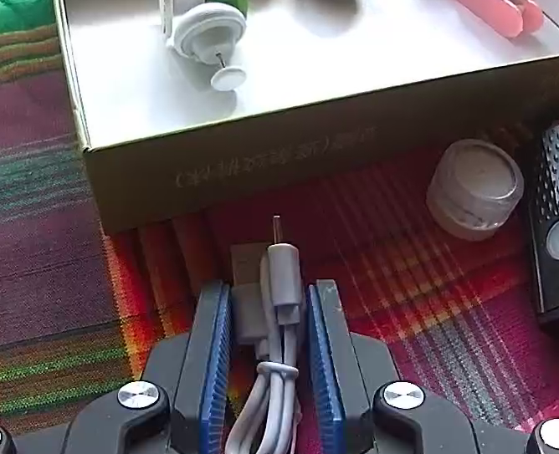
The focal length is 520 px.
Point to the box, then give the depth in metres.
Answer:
(351, 141), 0.144 metres

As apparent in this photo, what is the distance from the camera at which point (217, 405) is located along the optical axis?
85 mm

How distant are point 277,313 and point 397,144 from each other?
6.9 centimetres

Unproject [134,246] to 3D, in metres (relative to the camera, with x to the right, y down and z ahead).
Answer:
(-0.040, 0.006, 0.138)

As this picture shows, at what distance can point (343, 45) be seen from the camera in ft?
0.641

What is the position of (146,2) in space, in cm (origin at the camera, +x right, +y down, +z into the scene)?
(-5.6, -9.4, 19.7)

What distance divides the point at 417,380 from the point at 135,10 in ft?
0.572

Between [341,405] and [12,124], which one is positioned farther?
[12,124]

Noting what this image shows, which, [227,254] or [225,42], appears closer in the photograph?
[227,254]

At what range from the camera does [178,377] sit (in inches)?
3.47

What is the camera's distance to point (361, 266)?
143 millimetres

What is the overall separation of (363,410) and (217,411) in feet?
0.081

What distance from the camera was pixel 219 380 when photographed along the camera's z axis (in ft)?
0.300

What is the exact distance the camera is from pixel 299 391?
12.1cm

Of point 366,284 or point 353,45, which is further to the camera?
point 353,45

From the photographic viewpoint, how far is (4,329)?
120 mm

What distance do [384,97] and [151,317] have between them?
84mm

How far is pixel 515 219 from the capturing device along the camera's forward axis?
157mm
